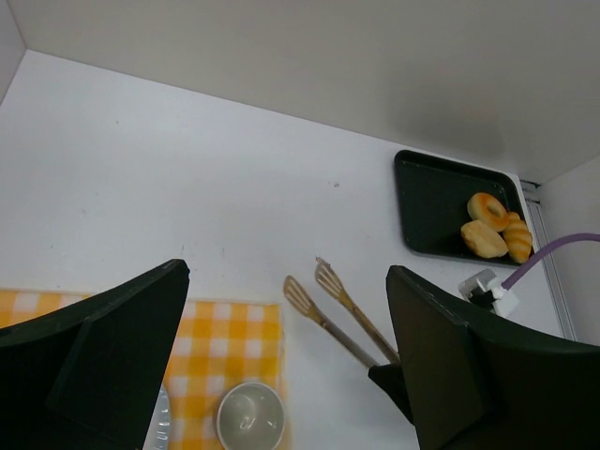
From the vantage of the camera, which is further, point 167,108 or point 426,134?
point 426,134

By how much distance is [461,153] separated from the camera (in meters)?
0.871

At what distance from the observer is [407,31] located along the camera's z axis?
568 millimetres

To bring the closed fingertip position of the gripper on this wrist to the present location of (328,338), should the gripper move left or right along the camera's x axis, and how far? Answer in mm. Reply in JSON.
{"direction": "right", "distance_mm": 53}

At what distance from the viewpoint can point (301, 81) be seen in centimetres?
67.1

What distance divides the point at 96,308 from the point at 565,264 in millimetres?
1066

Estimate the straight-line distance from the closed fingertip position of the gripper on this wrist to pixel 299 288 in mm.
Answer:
474

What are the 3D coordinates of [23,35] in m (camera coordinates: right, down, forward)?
(-0.447, -0.313, 0.590)

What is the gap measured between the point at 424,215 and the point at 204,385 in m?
0.537

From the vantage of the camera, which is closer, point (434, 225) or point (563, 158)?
point (434, 225)

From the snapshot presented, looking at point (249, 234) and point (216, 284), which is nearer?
point (216, 284)

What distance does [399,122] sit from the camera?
771 millimetres

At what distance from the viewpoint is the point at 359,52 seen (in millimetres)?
608

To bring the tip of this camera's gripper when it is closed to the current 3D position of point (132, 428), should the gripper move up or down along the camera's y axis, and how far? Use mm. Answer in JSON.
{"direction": "down", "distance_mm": 40}

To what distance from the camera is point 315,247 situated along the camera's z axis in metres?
0.659

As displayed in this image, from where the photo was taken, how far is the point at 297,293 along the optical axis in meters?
0.610

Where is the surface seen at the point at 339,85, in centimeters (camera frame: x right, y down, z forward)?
(7.4, -26.4, 67.9)

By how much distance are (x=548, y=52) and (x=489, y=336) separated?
2.332 feet

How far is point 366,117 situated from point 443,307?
71.6 cm

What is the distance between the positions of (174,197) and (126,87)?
232 millimetres

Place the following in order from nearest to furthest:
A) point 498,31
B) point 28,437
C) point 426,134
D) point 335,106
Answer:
point 28,437 → point 498,31 → point 335,106 → point 426,134

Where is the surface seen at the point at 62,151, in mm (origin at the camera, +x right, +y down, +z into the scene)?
(-372, -121, 571)

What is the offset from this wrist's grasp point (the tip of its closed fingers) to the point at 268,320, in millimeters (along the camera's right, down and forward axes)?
(-41, 120, 401)

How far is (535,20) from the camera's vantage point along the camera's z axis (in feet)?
1.787

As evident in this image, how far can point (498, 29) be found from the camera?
56.1 cm

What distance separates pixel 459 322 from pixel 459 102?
73.2 centimetres

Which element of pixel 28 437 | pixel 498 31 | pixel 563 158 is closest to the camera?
pixel 28 437
